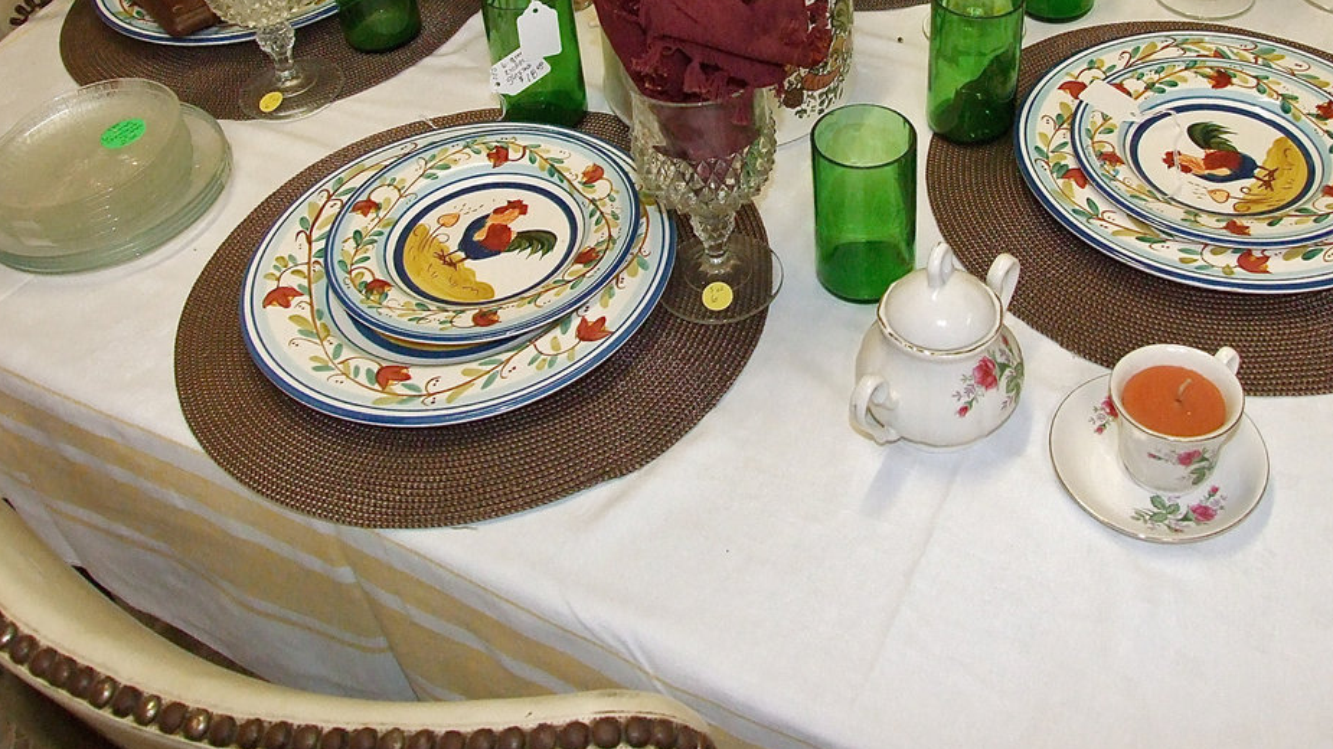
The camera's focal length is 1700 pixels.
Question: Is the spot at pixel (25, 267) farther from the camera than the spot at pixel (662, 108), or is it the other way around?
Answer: the spot at pixel (25, 267)

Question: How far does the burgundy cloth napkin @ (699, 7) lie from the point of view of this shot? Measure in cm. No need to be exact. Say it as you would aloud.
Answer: one hundred centimetres

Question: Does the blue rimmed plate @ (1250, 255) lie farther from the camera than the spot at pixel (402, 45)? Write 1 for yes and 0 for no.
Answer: 0

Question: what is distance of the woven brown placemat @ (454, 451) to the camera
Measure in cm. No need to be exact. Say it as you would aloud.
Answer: one hundred six centimetres

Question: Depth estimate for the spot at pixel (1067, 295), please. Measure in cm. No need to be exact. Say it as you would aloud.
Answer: one hundred fourteen centimetres

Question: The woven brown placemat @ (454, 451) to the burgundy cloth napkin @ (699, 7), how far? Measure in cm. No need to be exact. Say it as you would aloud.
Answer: thirty-two centimetres

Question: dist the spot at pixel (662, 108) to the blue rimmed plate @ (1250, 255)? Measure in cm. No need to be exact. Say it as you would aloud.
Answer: forty centimetres

